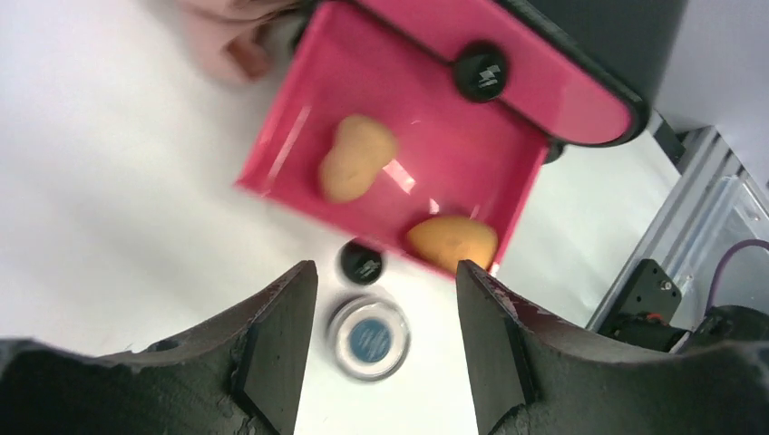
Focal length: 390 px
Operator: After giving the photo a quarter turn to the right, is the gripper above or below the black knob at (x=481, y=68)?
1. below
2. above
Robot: 2.
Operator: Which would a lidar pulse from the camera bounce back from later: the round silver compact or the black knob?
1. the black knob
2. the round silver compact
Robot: 2.
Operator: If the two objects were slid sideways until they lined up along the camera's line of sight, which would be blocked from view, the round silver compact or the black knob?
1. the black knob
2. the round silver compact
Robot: 2.
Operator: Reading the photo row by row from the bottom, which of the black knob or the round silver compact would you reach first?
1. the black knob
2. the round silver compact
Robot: 2.
